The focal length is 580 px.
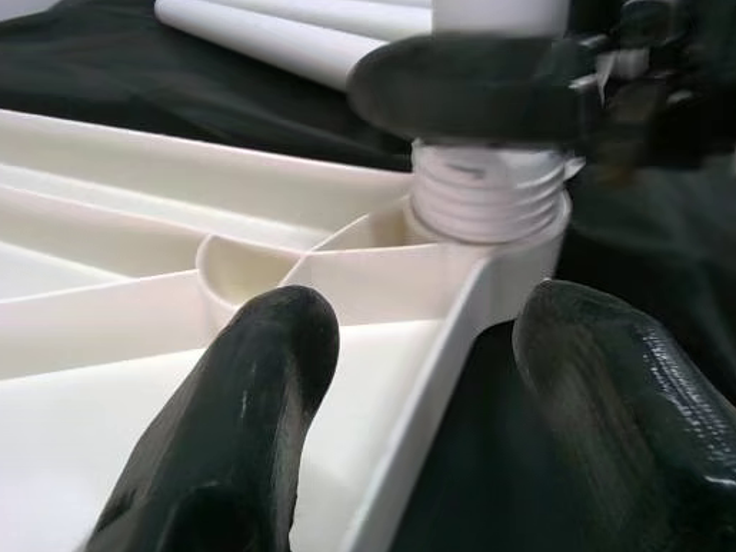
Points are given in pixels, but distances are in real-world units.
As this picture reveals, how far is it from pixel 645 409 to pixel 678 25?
104 millimetres

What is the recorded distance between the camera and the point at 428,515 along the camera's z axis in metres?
0.16

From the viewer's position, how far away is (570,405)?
0.08 meters

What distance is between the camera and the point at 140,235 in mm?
213

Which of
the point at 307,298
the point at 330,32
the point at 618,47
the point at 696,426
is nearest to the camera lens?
the point at 696,426

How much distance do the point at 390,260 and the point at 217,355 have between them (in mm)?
116

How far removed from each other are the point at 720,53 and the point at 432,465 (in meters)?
0.13

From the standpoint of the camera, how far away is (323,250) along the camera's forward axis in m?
0.19

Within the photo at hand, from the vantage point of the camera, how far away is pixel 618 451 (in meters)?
0.07

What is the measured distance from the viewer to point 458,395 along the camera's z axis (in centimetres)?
18.7

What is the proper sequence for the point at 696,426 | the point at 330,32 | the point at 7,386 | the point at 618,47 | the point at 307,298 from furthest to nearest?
the point at 330,32, the point at 7,386, the point at 618,47, the point at 307,298, the point at 696,426

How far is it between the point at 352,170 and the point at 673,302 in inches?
5.16

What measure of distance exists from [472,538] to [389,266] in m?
0.08

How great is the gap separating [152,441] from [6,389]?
0.16 meters

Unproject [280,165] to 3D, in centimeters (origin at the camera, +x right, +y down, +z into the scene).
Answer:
(-3.3, -4.2, 22.1)

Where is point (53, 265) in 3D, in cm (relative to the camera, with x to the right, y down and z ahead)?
(-12.4, -0.4, 23.0)

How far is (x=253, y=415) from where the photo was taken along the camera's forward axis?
0.06m

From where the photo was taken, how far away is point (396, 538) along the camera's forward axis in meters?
0.16

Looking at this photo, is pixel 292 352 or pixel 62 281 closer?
pixel 292 352

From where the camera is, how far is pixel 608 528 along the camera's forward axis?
0.07 meters

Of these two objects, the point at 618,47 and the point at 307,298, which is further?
the point at 618,47

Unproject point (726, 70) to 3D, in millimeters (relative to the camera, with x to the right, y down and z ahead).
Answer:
(80, -46, 128)

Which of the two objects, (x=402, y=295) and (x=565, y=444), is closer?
(x=565, y=444)
